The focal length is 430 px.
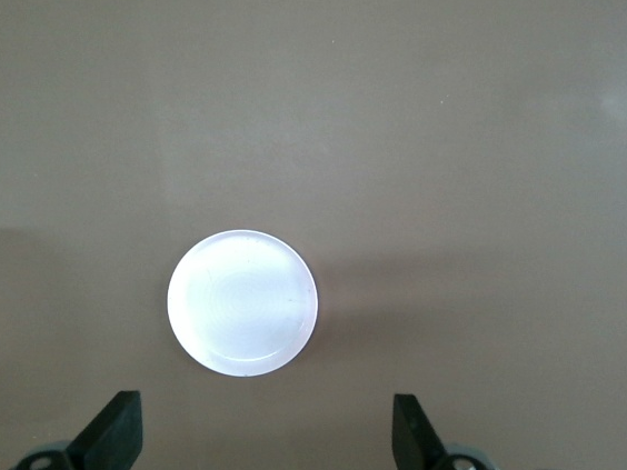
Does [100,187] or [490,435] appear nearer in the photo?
[100,187]

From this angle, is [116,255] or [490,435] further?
[490,435]

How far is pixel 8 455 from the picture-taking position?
0.548m

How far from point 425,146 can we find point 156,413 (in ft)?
1.597

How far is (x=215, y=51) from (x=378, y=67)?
0.197 meters

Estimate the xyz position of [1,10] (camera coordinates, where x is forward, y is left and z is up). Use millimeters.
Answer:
(505, 372, 268)

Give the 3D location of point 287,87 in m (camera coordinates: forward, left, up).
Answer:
(0.523, 0.032, 0.178)

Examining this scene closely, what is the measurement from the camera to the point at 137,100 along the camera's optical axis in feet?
1.701

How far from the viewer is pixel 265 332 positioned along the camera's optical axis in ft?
1.785

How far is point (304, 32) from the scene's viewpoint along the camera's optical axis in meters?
0.519

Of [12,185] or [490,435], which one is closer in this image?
[12,185]

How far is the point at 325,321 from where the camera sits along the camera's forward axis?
54.8cm

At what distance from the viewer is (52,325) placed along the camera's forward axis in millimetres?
536

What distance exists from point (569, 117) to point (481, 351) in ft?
1.022

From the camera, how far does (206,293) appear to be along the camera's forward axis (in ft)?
1.765

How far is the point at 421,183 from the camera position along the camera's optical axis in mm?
538

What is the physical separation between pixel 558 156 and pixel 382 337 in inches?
12.34

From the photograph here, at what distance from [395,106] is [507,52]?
0.149 metres

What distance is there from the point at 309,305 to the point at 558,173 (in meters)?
0.350

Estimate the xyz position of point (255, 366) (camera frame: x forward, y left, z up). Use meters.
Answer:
(0.540, 0.074, -0.167)

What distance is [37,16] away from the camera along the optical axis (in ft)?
1.662
